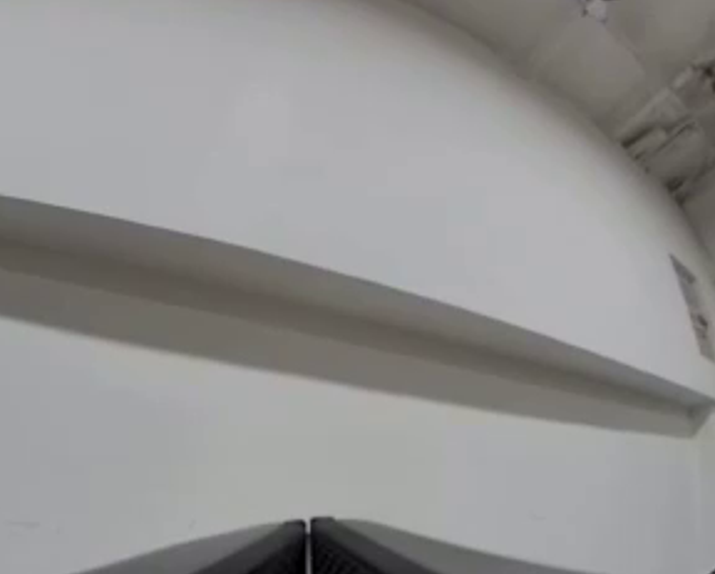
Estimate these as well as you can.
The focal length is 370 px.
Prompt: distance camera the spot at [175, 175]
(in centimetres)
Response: Roughly 60.3 centimeters from the viewpoint.

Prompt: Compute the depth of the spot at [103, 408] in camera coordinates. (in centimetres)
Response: Maybe 51.6 centimeters.

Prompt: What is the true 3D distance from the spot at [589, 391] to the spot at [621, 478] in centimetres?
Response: Roughly 33.7 centimeters.

